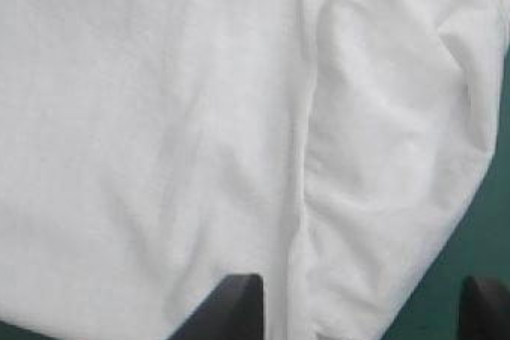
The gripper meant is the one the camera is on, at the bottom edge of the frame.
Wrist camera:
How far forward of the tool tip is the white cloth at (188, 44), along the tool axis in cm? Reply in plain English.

Along the tool axis, the white cloth sits beyond the tool tip by 22.6 centimeters.

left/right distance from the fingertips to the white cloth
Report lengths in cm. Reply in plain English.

Seen from the wrist camera, the white cloth is offset from the fingertips by 7.6 centimeters to the left.

